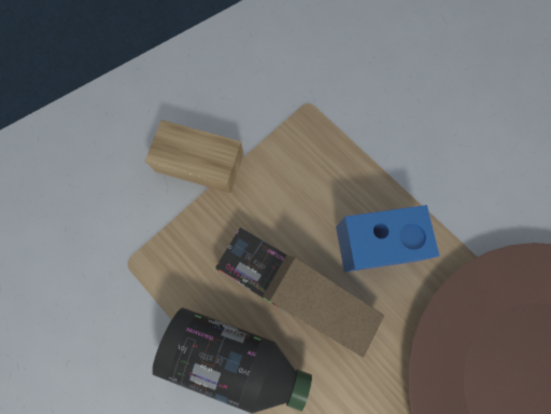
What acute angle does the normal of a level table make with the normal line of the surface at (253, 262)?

About 0 degrees

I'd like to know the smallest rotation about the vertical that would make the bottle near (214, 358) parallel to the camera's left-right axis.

About 19 degrees

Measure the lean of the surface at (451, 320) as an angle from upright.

About 73 degrees

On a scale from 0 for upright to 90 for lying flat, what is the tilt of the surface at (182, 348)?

About 83 degrees

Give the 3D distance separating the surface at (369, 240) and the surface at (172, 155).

About 203 mm

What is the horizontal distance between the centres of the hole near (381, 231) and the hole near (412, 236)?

About 28 mm

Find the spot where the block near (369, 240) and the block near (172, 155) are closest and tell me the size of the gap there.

About 114 mm

